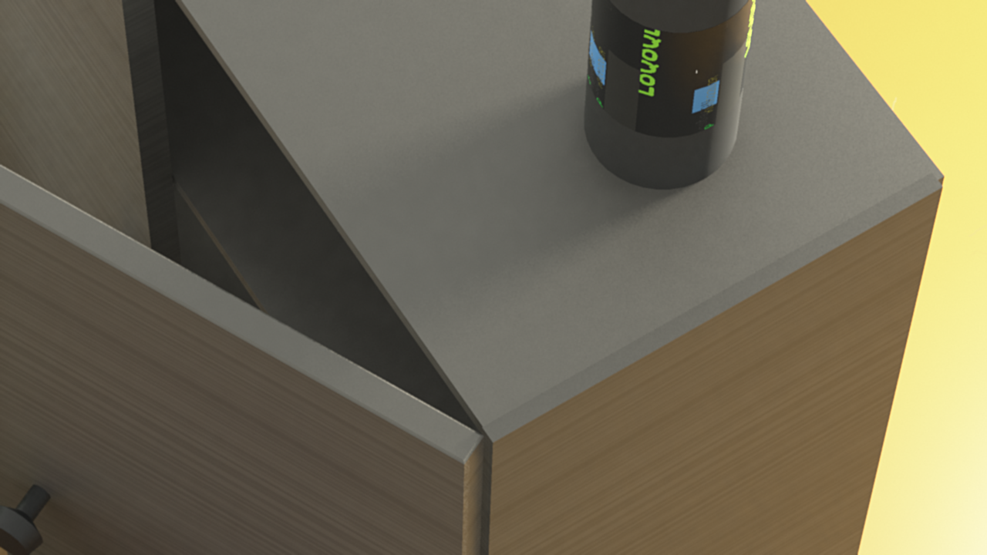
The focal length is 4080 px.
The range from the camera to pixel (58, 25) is 176 centimeters.
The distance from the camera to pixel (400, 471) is 156 centimeters.
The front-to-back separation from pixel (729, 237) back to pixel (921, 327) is 59 centimeters.
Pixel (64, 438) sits 173 centimeters from the camera.
